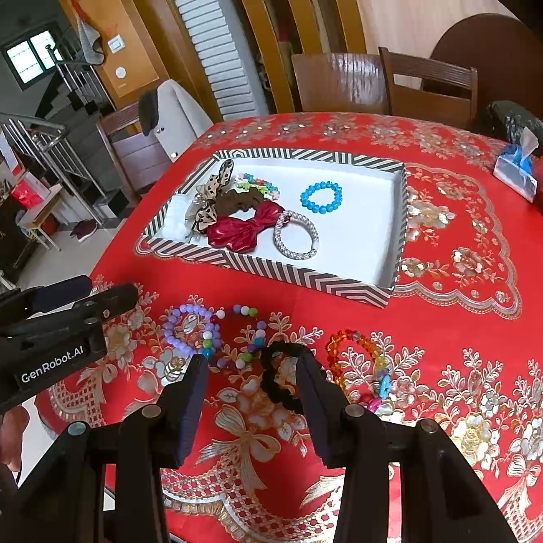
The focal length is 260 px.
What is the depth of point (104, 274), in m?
0.38
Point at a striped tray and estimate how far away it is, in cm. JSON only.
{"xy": [348, 287], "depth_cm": 22.7}
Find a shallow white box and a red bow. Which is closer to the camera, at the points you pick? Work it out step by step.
Shallow white box: at (355, 262), depth ~ 26.4 cm
Red bow: at (237, 234), depth ~ 30.4 cm
Compare the depths: 26.4 < 30.4
Answer: shallow white box
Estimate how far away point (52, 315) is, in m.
0.10
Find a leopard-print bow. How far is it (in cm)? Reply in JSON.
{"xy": [202, 214], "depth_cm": 33.3}
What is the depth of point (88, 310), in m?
0.12
